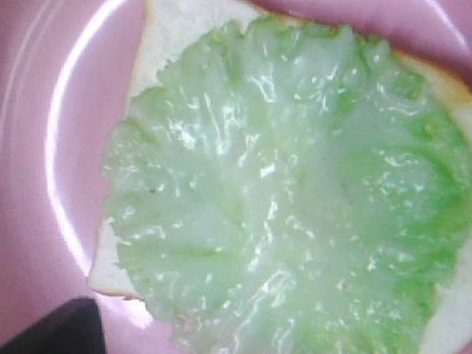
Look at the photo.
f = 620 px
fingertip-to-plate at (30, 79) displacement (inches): left 3.9, up 1.0, forward 4.4
